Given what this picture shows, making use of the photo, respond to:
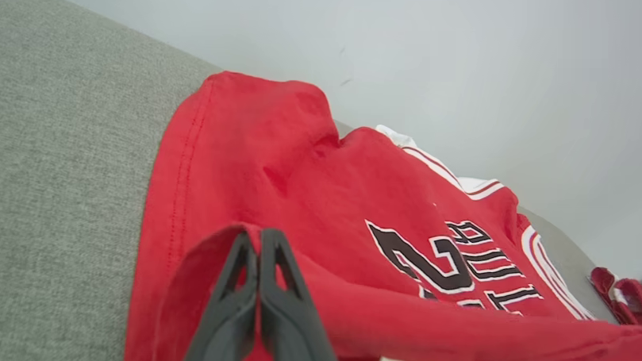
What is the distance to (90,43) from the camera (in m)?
0.224

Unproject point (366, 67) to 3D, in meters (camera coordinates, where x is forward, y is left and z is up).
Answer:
(0.546, -0.057, 0.149)

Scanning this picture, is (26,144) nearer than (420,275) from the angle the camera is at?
Yes

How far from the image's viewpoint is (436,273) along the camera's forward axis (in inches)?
9.32

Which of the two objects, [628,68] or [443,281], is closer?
[443,281]

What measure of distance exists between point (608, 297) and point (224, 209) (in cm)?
46.7

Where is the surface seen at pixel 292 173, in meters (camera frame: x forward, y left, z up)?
(0.220, 0.017, 0.004)

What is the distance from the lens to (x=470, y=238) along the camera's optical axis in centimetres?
30.4

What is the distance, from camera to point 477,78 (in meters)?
0.603

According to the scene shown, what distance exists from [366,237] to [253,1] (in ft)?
1.144

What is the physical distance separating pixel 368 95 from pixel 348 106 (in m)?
0.031

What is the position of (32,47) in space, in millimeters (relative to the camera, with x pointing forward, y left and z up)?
(185, 152, 72)

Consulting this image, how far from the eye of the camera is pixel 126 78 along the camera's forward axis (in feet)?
0.707

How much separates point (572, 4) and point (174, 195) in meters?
0.605

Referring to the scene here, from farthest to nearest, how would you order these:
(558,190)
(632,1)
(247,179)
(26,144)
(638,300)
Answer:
(558,190) > (632,1) > (638,300) > (247,179) > (26,144)

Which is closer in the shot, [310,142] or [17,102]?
[17,102]

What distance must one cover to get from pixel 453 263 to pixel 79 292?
0.709ft

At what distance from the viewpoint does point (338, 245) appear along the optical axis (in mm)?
196

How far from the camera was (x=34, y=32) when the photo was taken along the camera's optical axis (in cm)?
19.7

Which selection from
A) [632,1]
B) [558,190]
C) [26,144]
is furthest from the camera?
[558,190]

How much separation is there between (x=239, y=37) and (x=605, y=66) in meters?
0.541

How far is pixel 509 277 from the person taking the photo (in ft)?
0.959

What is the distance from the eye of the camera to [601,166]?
786mm
